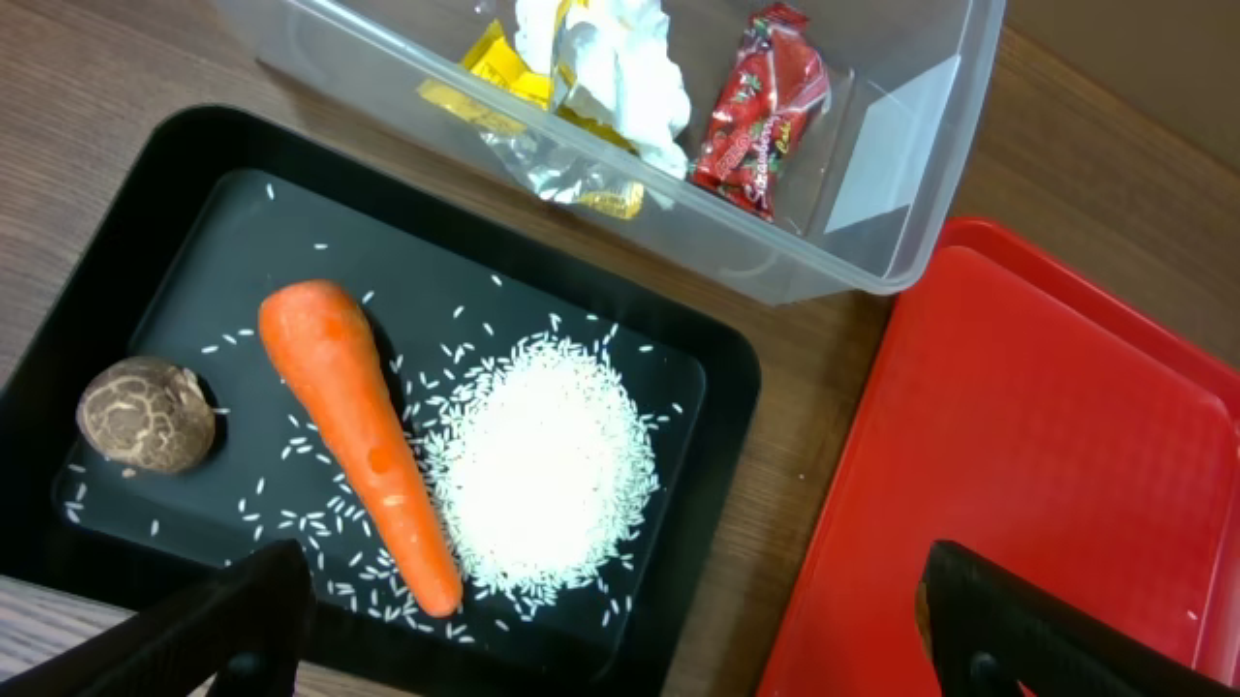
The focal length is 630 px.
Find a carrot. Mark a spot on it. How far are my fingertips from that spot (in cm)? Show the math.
Where the fingertips would meet: pixel (614, 573), depth ≈ 9.5 cm
Carrot: pixel (312, 320), depth ≈ 24.4 cm
Forward = object depth - fingertip depth = 24.4 - 9.5 = 14.9 cm
Right of the fingertips ≈ -11.9 cm
Down from the fingertips ≈ -4.6 cm
Straight-line distance = √(forward² + right² + down²) = √(14.9² + (-11.9)² + (-4.6)²) = 19.6 cm
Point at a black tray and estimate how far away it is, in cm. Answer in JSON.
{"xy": [247, 213], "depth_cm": 27.7}
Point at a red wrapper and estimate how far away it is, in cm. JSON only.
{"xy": [777, 88], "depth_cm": 32.0}
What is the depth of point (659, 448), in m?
0.314
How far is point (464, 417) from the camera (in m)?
0.290
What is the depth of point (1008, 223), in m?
0.391
